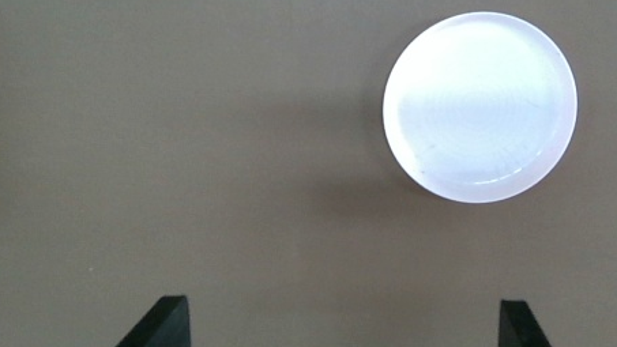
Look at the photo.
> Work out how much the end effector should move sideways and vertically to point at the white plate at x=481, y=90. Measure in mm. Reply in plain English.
Aligning the claw with the white plate in the gripper's own frame takes 110 mm right and 48 mm up.
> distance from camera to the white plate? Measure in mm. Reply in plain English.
The white plate appears at a camera distance of 514 mm.
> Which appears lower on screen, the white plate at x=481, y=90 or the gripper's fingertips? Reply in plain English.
In the photo, the gripper's fingertips appear lower than the white plate at x=481, y=90.
